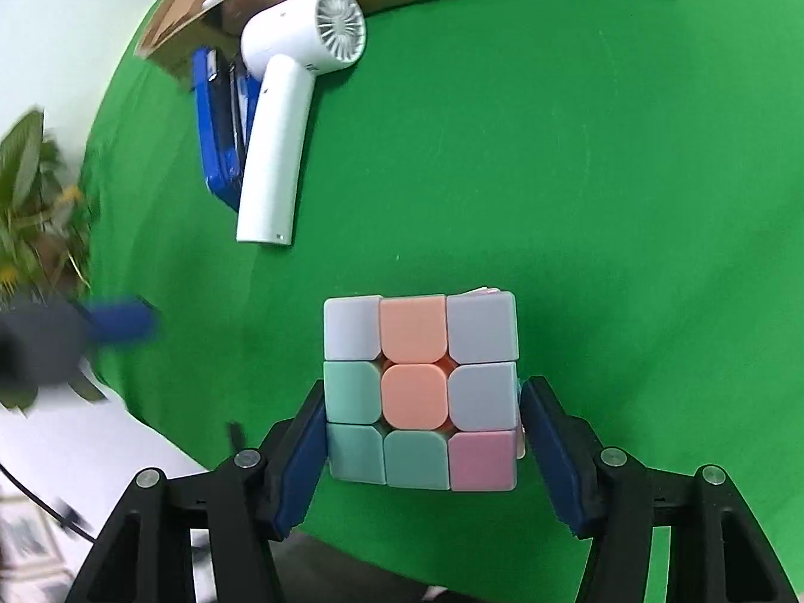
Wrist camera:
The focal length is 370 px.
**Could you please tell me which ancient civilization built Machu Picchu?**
Machu Picchu was built by the Inca civilization.

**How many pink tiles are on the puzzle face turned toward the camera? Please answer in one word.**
One

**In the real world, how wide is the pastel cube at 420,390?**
Looks like 1.8 cm.

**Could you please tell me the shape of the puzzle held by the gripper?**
The puzzle is shaped like a cube.

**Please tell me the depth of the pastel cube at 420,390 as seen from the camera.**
It's about 9.4 cm away.

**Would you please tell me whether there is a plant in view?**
Yes, there is a leafy plant at the left side of the photo.

